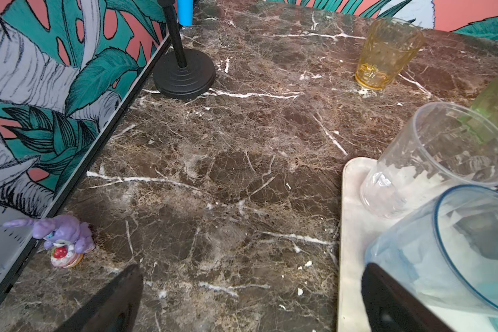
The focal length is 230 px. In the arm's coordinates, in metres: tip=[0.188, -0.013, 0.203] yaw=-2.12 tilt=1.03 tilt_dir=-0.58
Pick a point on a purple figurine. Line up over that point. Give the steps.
Purple figurine: pixel (65, 233)
Where the gripper would land: (238, 292)
Gap right in the picture ≈ -0.185 m
Gap up in the picture ≈ 0.052 m
Picture right, in the arm's axes = (cos(yaw), sin(yaw)) = (cos(-2.12), sin(-2.12)) = (-0.522, -0.853)
Picture up, in the arm's axes = (-sin(yaw), cos(yaw)) = (0.853, -0.522)
Move = gap right · picture right + gap up · picture up = -0.185 · (-0.522, -0.853) + 0.052 · (0.853, -0.522) = (0.141, 0.131) m
Target = tip + move = (0.188, -0.013) + (0.141, 0.131) = (0.329, 0.118) m
Distance to move = √(0.141² + 0.131²) = 0.192 m
Lined up already (within 0.02 m)? 0.192 ≥ 0.02, so no
